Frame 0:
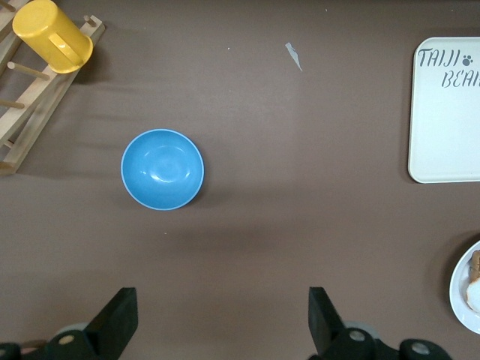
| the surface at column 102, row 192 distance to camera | 20.7 in |
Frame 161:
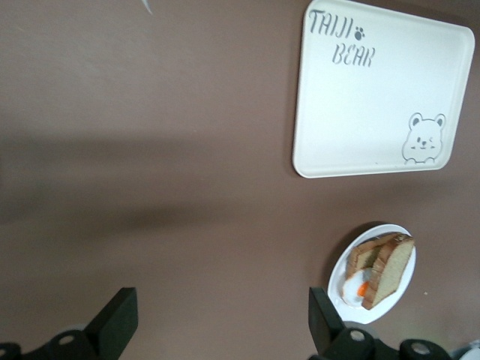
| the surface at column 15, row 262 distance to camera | 13.6 in |
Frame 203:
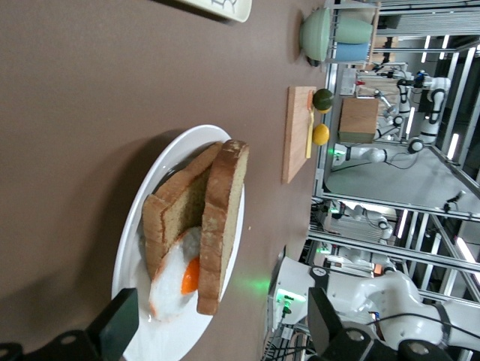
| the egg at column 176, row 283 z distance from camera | 9.5 in |
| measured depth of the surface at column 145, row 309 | 9.0 in |
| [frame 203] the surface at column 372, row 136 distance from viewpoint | 110.1 in |
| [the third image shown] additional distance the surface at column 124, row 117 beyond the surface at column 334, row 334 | 3.8 in |
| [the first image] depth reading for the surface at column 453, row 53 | 20.7 in |
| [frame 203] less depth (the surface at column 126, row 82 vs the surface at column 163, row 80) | The surface at column 126, row 82 |
